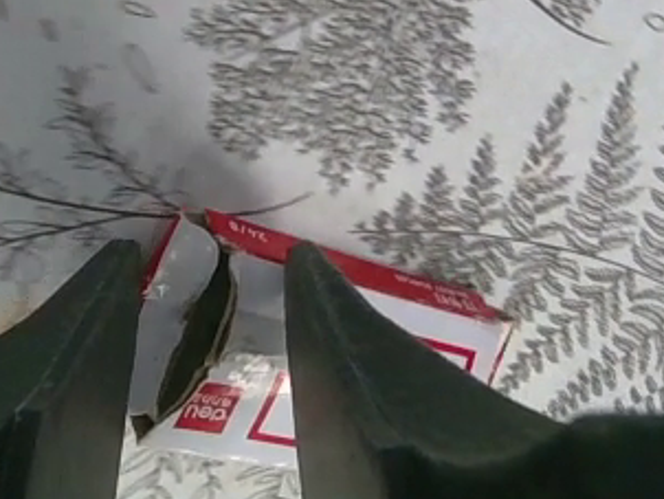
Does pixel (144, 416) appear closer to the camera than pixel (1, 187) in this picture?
no

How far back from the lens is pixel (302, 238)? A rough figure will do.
roughly 165 millimetres

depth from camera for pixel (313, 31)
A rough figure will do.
roughly 148 millimetres

